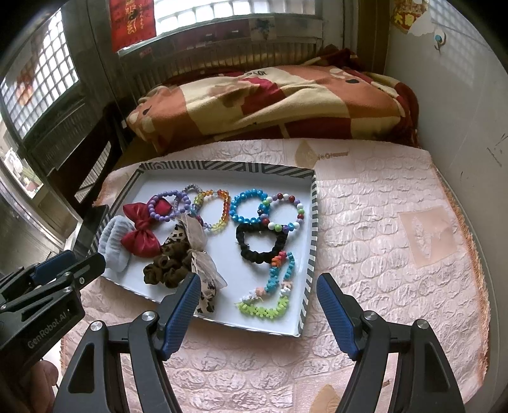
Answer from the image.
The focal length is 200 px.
the black scrunchie at x=256, y=257 width (real) ... 6 cm.
the black scrunchie at x=256, y=257 depth (from camera) ... 23 cm.
